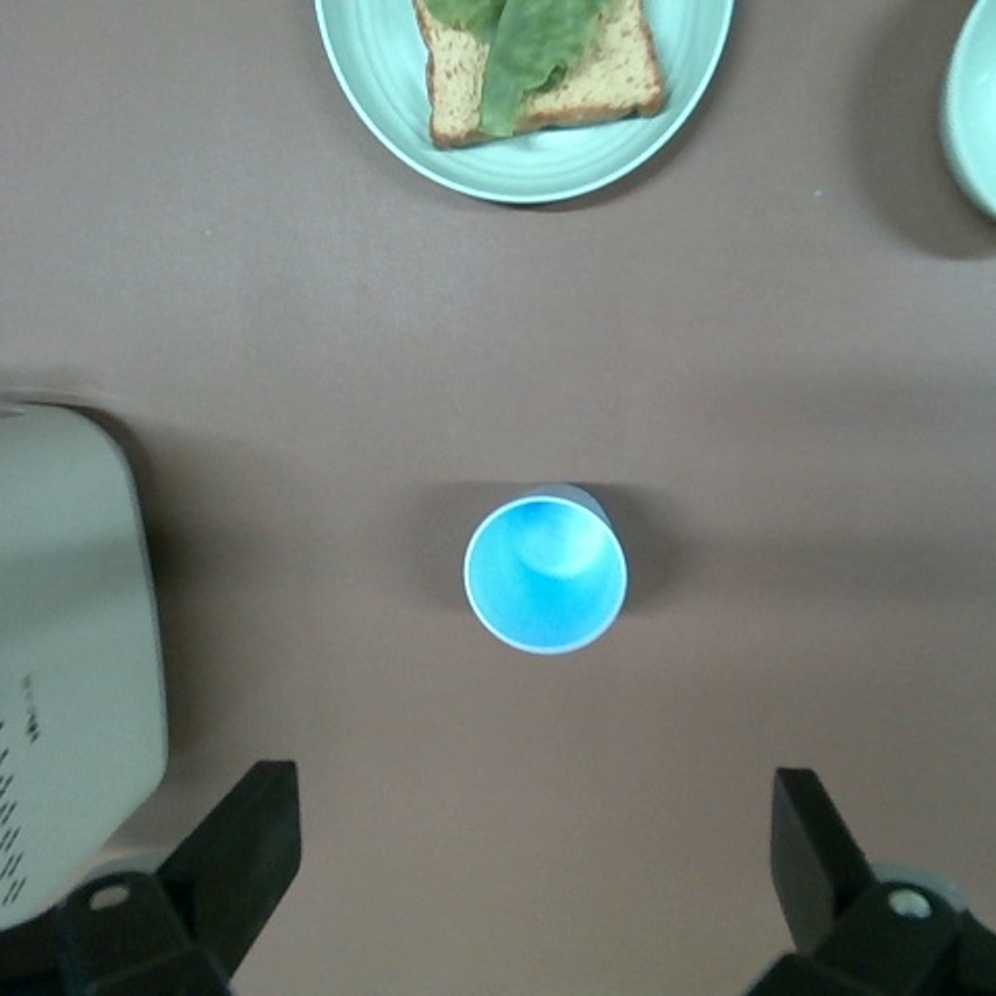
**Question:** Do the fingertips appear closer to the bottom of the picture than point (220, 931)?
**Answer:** no

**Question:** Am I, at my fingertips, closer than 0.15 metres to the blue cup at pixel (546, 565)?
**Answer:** no

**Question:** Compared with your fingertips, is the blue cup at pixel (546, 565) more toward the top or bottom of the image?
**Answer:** top

